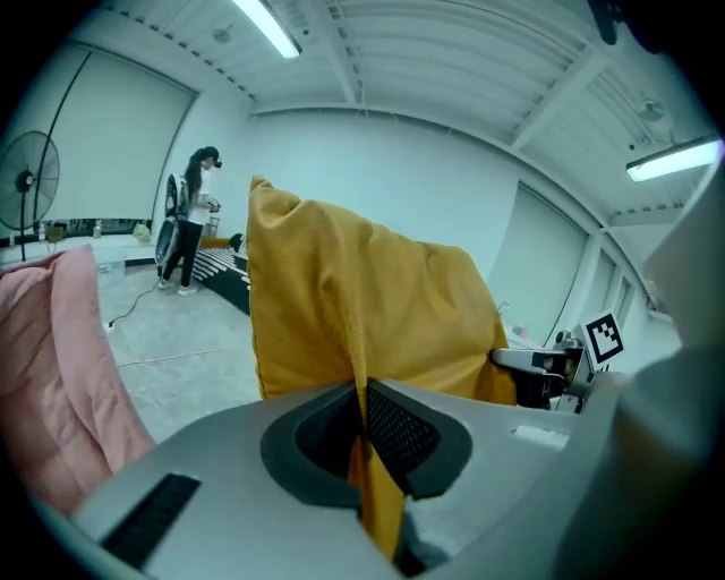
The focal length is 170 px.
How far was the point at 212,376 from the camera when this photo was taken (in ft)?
2.711

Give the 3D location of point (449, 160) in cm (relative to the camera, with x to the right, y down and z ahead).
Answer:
(97.9, -148.2, 155.3)

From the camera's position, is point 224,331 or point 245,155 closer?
point 224,331

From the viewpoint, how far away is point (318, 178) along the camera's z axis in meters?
1.902

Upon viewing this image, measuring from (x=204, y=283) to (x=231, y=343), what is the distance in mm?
1201

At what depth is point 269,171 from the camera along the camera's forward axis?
6.577ft

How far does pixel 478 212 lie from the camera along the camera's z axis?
5.277 ft

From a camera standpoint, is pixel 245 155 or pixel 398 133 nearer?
pixel 398 133

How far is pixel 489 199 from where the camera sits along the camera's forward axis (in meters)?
1.549

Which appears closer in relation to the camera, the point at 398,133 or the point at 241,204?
the point at 398,133

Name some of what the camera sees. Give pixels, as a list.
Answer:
- orange cloth (363, 295)

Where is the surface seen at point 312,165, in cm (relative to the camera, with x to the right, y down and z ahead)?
(-65.6, -161.1, 188.6)

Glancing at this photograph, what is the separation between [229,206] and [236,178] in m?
0.480

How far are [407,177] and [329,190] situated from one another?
0.938m

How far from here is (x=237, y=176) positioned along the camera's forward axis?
82.56 inches

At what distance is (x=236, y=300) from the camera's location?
1598 mm

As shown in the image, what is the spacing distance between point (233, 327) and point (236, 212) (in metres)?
1.993

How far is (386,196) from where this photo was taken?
1789mm
